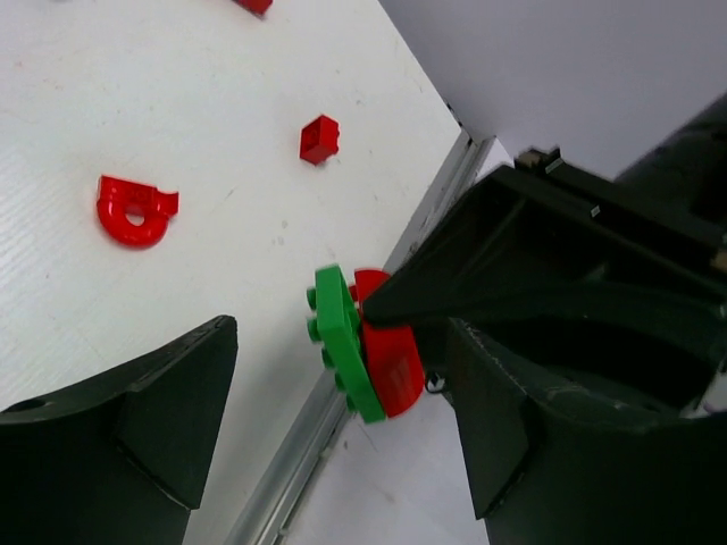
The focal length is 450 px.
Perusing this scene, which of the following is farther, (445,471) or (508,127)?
(508,127)

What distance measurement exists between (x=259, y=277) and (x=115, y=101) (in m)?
0.16

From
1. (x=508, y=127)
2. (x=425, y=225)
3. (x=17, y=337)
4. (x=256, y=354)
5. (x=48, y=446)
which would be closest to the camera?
(x=48, y=446)

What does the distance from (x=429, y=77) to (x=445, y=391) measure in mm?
440

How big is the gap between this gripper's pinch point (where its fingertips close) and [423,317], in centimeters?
4.1

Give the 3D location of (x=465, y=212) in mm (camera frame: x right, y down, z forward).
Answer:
(47, -27, 192)

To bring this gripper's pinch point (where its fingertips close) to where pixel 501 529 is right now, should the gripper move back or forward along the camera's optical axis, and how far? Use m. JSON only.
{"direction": "back", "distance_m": 0.057}

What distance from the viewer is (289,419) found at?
13.80 inches

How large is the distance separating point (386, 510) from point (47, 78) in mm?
417

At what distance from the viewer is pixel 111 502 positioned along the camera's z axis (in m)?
0.08

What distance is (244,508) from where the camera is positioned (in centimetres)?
31.5

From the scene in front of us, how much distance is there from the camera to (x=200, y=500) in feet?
0.39

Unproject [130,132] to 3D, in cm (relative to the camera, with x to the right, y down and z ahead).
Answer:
(-15.6, -10.1, 30.8)

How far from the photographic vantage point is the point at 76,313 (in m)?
0.27

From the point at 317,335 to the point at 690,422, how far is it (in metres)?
0.12

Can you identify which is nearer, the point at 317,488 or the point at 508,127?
the point at 317,488

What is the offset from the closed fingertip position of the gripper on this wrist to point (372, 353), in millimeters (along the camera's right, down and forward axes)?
(12, 13, 25)

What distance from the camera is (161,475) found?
9.5 centimetres

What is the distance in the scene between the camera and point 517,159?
0.18 metres

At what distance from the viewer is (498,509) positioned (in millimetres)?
95

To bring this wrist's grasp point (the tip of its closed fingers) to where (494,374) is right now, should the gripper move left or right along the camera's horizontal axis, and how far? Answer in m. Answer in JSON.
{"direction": "right", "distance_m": 0.035}

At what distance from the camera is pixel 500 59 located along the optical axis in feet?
1.92

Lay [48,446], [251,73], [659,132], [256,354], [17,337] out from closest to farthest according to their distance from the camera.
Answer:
1. [48,446]
2. [17,337]
3. [256,354]
4. [251,73]
5. [659,132]

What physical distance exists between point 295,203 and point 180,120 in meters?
0.11

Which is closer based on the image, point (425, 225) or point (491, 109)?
point (425, 225)

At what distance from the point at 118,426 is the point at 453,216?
0.494 feet

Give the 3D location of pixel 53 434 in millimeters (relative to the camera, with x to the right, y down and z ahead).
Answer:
(-42, 22, 62)
